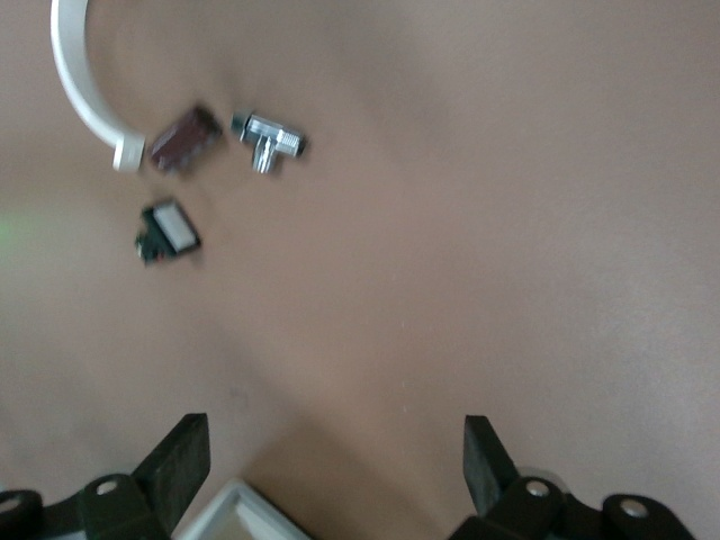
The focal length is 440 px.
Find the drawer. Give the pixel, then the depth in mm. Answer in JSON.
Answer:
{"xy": [239, 510], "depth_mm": 464}

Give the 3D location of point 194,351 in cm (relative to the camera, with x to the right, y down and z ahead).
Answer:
(-17.5, 7.9, 45.0)

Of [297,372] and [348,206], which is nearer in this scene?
[348,206]

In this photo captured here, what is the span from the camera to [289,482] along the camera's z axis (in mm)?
469

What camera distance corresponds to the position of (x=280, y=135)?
0.331m

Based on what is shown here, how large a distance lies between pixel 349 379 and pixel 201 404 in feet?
0.591

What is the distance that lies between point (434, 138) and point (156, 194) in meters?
0.259

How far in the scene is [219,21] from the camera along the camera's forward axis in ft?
1.102

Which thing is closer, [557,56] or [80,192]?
[557,56]

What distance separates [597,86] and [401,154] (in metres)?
0.136

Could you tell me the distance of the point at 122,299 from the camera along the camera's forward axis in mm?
456

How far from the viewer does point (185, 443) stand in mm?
132

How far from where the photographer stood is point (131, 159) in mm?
383

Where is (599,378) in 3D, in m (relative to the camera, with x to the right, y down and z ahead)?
(0.183, 0.081, 0.337)

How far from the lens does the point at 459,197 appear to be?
1.066 ft

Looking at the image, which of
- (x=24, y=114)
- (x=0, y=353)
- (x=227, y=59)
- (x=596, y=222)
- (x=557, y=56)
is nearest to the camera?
(x=557, y=56)

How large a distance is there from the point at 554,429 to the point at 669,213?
0.190 meters

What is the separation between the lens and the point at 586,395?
34.4 centimetres
